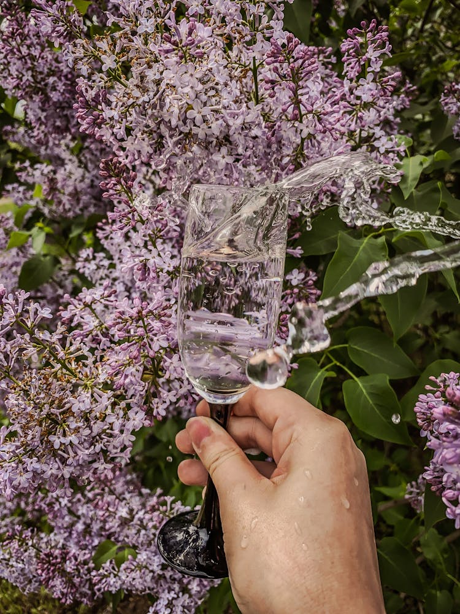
- Need the bigger of the clear drinking glass and the black glass stem.
- the clear drinking glass
- The black glass stem and the clear drinking glass: which is further from the camera?
- the black glass stem
- How far is the green leaf @ (x=375, y=408) to the clear drinking glass @ (x=225, y=329) in cm?
- 11.2cm
